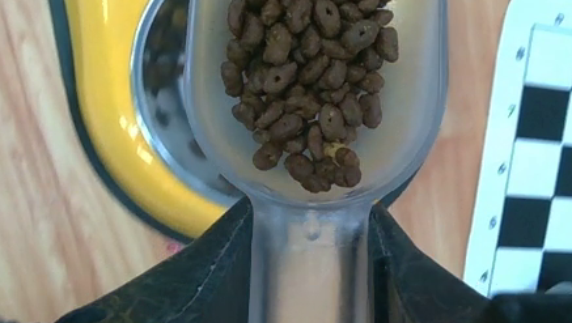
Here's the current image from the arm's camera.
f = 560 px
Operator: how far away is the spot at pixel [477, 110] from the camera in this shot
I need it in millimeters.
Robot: Around 347 millimeters.
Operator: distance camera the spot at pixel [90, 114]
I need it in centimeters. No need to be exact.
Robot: Around 29 centimeters.
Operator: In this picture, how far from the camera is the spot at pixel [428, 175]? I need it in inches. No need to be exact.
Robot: Around 14 inches.
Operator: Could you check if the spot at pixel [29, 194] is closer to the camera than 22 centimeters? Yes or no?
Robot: No.
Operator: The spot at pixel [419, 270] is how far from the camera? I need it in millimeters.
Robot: Around 94 millimeters.
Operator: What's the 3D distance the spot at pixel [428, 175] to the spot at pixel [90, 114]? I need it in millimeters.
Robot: Around 200 millimeters.
